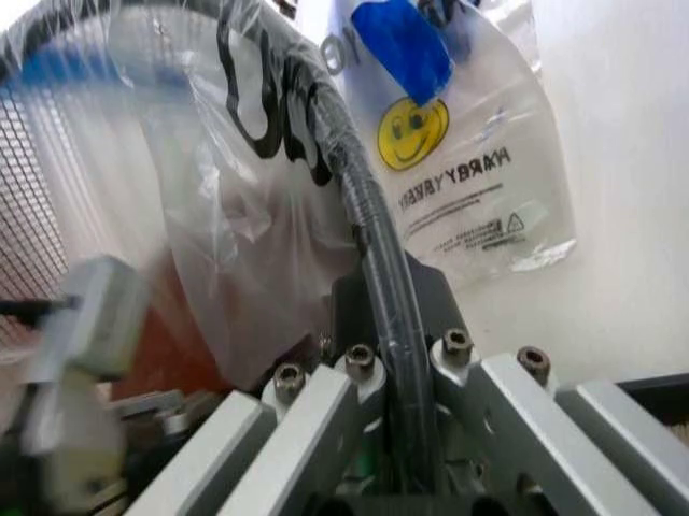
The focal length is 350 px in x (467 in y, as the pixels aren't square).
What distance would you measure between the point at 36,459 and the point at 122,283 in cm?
6.3

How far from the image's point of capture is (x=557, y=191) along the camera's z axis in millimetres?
384

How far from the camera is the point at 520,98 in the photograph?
37.4 centimetres

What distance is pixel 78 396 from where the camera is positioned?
5.83 inches

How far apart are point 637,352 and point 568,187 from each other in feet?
0.571

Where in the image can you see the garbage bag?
(215,214)

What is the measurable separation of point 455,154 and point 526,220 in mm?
101

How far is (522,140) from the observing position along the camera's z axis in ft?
1.259

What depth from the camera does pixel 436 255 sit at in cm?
44.2

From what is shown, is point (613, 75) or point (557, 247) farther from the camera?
point (557, 247)

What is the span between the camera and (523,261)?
41.8cm

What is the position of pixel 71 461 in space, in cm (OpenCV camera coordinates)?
(-10.8, 6.1, 13.9)

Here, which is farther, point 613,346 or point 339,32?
point 613,346

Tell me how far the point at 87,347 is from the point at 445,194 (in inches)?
14.80

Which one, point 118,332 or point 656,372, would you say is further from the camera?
point 656,372

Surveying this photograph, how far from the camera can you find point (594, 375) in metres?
0.430

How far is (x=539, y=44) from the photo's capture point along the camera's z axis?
357mm

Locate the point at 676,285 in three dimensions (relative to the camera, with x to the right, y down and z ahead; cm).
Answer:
(36.7, 2.0, 37.6)
